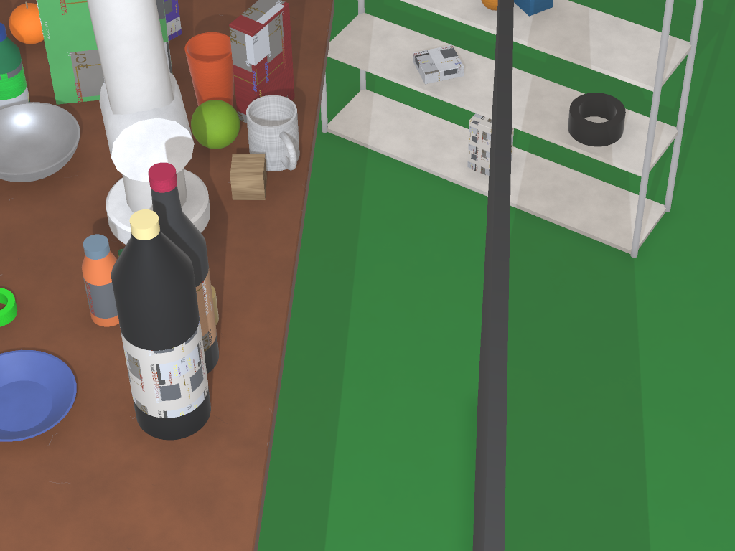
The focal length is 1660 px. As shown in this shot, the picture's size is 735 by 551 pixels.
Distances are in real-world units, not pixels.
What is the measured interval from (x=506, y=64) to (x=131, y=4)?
558 millimetres

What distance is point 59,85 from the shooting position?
231.9 centimetres

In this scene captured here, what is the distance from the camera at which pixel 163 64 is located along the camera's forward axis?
1.981m

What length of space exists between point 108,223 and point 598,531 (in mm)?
1219

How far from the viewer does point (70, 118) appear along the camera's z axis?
226.0 cm

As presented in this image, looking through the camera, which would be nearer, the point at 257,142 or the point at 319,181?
the point at 257,142

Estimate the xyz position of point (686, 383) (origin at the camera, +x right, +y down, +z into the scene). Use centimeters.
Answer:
(61.7, 20.9, 320.9)

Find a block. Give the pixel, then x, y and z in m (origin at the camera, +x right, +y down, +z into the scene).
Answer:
[248,176], at (-0.155, -0.129, 2.170)

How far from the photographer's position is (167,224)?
5.993 ft

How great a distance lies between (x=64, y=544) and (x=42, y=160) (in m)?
0.638

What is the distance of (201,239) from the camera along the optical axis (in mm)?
1868

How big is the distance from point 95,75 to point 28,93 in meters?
0.098

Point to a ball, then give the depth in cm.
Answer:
[215, 124], 222.5 cm

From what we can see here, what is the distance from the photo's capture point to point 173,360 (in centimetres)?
182.3

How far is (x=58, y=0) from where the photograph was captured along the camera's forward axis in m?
2.220

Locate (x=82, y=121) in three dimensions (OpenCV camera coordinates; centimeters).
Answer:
(-39.7, -21.5, 231.8)

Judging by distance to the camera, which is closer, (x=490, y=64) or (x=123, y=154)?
(x=123, y=154)

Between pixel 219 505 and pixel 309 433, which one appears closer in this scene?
pixel 219 505

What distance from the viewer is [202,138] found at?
88.08 inches
